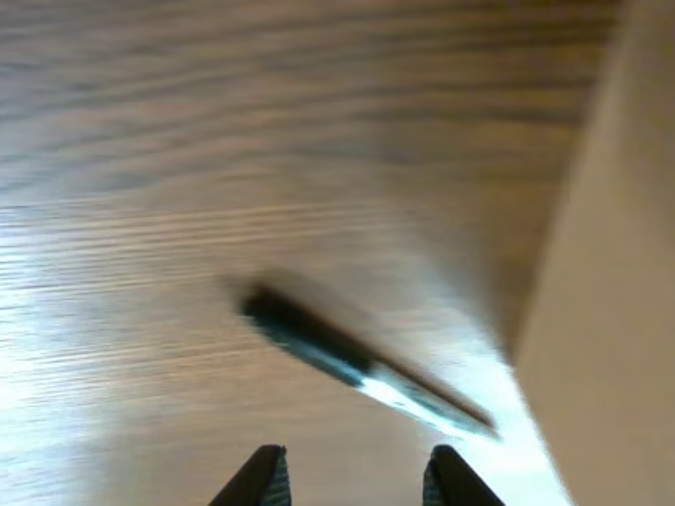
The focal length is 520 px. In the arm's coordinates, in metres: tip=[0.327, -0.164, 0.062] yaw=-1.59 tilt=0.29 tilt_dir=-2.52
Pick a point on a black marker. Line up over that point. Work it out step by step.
Black marker: pixel (289, 324)
Going straight down, the gripper lands at: (321, 250)
Gap right in the image ≈ -0.012 m
Gap up in the image ≈ -0.025 m
Image right, in the arm's axes = (cos(yaw), sin(yaw)) = (cos(-1.59), sin(-1.59)) = (-0.019, -1.000)
Image up, in the arm's axes = (-sin(yaw), cos(yaw)) = (1.000, -0.019)
Move = gap right × image right + gap up × image up = -0.012 × (-0.019, -1.000) + (-0.025) × (1.000, -0.019) = (-0.025, 0.012) m
Target = tip + move = (0.327, -0.164) + (-0.025, 0.012) = (0.302, -0.152) m
Length of the move = √((-0.025)² + 0.012²) = 0.028 m
Already lined up (within 0.02 m)? 0.028 ≥ 0.02, so no
